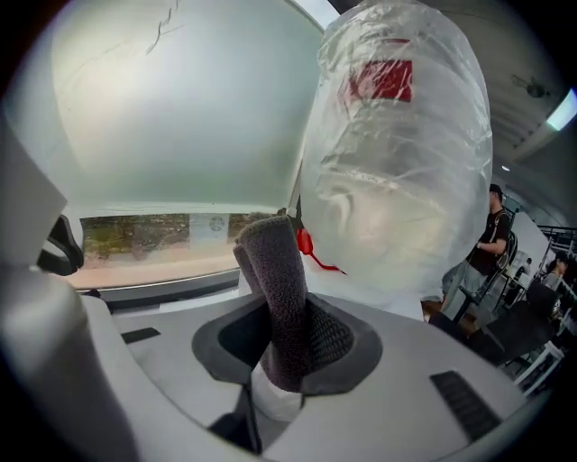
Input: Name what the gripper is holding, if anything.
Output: A folded grey cloth.
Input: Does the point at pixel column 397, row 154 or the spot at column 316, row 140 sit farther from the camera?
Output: the spot at column 316, row 140
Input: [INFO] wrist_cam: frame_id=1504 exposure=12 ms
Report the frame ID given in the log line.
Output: The frame ID is 1504.
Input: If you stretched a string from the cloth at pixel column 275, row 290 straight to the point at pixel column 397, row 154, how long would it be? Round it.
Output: about 14 centimetres
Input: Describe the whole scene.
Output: A gripper holds a folded grey cloth above a white surface, with a large translucent plastic bag with a red mark standing behind it. A pale, frosted-looking panel fills the upper left. On the right is a room with a person in dark clothing, chairs and other equipment.
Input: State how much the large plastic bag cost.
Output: Can't tell from the photo.
